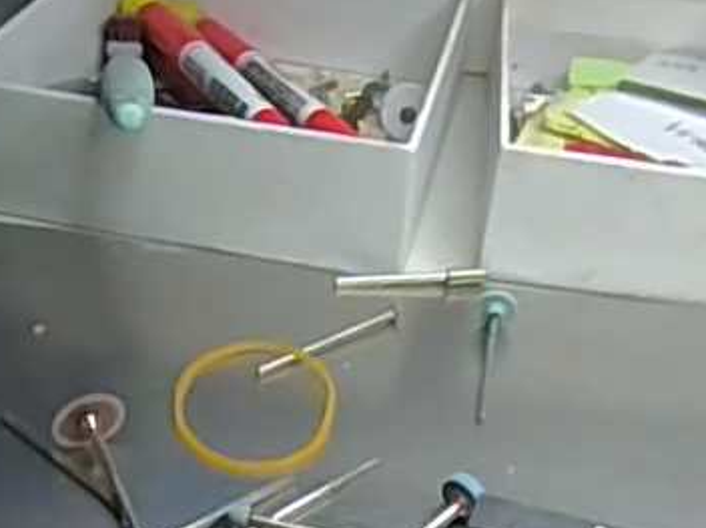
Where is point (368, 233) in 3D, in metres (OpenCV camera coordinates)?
(0.004, -0.008, 0.314)

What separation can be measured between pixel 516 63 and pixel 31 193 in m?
0.188

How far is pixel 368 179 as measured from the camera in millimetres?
306

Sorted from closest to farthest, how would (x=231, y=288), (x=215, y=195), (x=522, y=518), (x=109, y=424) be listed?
(x=522, y=518), (x=109, y=424), (x=215, y=195), (x=231, y=288)

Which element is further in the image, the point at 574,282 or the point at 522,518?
the point at 574,282

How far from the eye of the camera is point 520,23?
418 mm

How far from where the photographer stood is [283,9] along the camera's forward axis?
42.8 centimetres

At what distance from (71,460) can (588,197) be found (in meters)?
0.151

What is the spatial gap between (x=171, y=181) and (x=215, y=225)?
1.7 centimetres

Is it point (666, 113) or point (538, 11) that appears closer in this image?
point (666, 113)

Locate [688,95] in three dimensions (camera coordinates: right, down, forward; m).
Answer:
(0.109, -0.054, 0.380)

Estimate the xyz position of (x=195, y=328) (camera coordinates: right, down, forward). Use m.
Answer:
(-0.048, 0.020, 0.351)

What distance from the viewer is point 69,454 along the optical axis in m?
0.252

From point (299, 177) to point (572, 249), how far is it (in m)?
0.078

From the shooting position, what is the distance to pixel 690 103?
37.6cm

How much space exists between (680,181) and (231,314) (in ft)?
0.456

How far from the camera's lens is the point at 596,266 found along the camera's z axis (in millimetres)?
323

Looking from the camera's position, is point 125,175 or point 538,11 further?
point 538,11

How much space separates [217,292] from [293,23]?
123 millimetres

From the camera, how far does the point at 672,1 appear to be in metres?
0.413

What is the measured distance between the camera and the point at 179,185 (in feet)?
1.039

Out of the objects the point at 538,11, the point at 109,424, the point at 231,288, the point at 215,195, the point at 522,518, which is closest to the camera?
the point at 522,518

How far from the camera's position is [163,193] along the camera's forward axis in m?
0.320
